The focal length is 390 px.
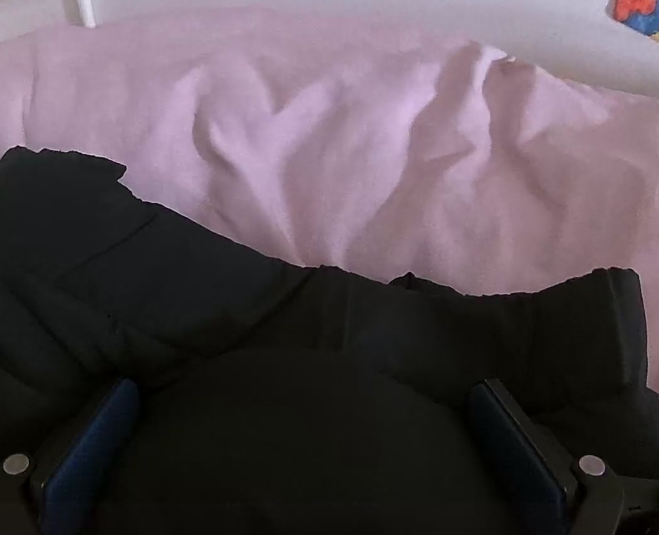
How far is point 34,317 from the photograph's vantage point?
0.098 meters

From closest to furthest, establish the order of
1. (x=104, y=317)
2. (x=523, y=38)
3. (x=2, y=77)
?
(x=104, y=317)
(x=2, y=77)
(x=523, y=38)

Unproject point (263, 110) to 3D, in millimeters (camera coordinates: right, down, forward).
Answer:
(-35, -87, 201)

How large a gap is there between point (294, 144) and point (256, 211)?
0.148ft

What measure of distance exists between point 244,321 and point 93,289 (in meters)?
0.051

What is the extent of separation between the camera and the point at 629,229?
14.1 cm

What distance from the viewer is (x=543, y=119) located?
0.201 m

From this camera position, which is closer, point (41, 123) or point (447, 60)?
point (41, 123)

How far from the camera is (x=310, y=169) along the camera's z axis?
0.621ft

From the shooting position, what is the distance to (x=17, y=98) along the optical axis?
186 millimetres

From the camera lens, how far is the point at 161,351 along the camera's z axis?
0.112 meters

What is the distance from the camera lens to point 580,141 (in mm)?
185

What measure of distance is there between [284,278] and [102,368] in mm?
68

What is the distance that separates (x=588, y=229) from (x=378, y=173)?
107mm

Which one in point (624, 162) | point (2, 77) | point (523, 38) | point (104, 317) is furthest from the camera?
point (523, 38)

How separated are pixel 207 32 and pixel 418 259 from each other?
0.743 ft

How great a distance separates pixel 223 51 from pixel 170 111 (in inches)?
2.54

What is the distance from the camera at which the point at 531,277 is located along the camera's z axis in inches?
5.77

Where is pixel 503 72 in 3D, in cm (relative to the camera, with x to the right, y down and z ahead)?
(12.1, -13.2, 22.5)

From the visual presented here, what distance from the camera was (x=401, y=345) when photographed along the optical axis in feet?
0.401

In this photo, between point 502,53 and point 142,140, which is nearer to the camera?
point 142,140

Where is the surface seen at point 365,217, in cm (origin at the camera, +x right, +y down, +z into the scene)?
(1.7, -2.3, 17.9)
